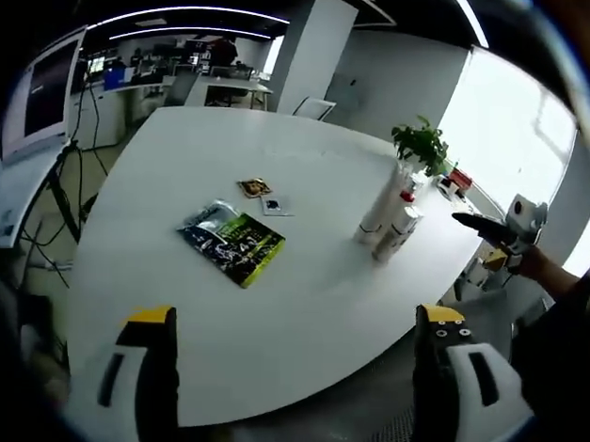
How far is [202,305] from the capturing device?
8.59 inches

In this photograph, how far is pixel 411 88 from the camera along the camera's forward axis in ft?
6.540

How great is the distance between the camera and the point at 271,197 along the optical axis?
0.426m

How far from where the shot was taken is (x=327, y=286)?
0.298m

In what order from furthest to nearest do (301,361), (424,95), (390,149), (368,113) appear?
(368,113), (424,95), (390,149), (301,361)

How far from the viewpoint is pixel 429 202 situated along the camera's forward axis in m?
0.757

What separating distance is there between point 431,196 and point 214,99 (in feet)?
12.030

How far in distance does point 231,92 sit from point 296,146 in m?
3.045

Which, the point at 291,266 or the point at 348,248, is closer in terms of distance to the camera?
the point at 291,266

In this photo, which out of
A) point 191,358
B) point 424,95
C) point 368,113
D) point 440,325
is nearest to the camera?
point 440,325

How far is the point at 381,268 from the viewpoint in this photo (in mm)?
359

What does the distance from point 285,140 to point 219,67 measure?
132.56 inches

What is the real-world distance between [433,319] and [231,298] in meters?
0.232

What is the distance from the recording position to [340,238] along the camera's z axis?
39.1 cm

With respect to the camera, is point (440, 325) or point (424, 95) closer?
point (440, 325)

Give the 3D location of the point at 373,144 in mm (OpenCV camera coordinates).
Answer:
(531, -521, 1203)

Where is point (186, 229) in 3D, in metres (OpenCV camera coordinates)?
(-0.178, 0.015, 0.292)

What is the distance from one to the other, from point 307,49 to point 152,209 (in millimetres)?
2970

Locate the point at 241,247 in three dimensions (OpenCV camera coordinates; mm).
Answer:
(-84, 42, 302)

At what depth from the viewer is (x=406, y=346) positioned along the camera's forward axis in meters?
0.249

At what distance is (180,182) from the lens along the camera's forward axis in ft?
1.222

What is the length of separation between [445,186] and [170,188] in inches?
65.05
